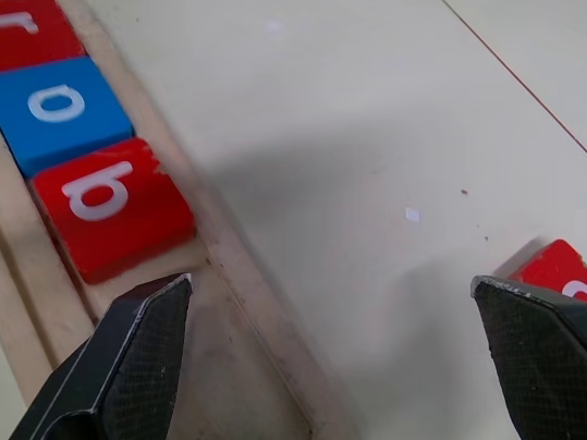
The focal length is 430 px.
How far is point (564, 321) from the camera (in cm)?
6.9
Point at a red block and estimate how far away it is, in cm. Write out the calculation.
Location: (117, 212)
Edge pixels: (57, 233), (170, 179)
Apparent size = sqrt((170 - 57)^2 + (233 - 179)^2) = 125 px
Real size: about 3.2 cm
Depth = focal length * real size / apparent size = 430 * 3.2 / 125 = 11.0 cm
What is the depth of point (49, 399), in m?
0.06
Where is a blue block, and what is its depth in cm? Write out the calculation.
Location: (57, 109)
Edge pixels: (1, 130), (108, 86)
Apparent size = sqrt((108 - 1)^2 + (130 - 86)^2) = 116 px
Real size: about 3.2 cm
Depth = focal length * real size / apparent size = 430 * 3.2 / 116 = 11.9 cm
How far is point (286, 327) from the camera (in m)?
0.11
